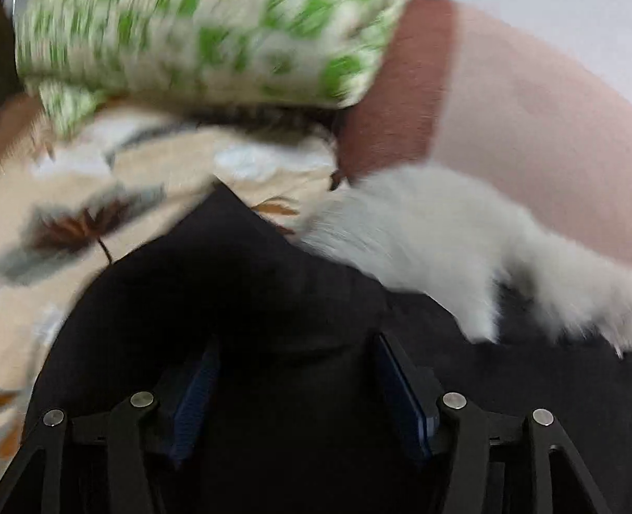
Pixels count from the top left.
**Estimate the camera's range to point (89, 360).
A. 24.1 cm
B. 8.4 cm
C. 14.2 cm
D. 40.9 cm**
B

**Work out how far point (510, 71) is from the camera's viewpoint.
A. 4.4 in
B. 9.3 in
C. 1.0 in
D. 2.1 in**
B

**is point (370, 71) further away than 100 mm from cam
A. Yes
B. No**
A

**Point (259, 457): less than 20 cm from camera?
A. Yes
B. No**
A

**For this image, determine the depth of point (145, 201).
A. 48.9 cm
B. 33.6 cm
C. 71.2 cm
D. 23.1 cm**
D

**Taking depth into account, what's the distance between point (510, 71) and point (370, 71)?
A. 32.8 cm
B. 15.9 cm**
B

